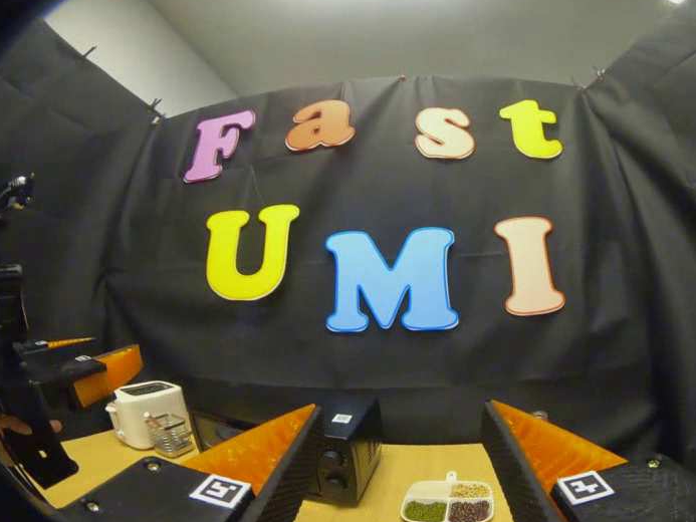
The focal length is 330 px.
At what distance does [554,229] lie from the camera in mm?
755

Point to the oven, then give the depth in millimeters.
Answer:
(346,453), 420 millimeters

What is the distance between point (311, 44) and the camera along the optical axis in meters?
1.930

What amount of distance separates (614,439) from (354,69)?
292.7 centimetres

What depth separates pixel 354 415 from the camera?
520 mm

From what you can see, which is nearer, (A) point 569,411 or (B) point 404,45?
(A) point 569,411

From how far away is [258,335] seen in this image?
0.894 m

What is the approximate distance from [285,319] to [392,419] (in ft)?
1.380

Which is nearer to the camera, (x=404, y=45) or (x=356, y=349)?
(x=356, y=349)

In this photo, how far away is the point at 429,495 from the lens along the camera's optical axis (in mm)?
415

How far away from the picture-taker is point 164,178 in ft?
3.726

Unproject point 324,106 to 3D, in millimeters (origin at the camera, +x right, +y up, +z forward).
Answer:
(-107, 650, 1080)

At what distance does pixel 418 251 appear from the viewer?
32.73 inches

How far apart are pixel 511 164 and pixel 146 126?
157.2cm

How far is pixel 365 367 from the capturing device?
2.588ft

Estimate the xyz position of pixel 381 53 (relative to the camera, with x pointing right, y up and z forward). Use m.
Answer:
(0.171, 1.783, 1.965)

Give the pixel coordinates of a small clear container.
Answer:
(169, 434)

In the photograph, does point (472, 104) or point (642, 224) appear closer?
point (642, 224)

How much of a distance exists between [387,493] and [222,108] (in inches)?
62.40
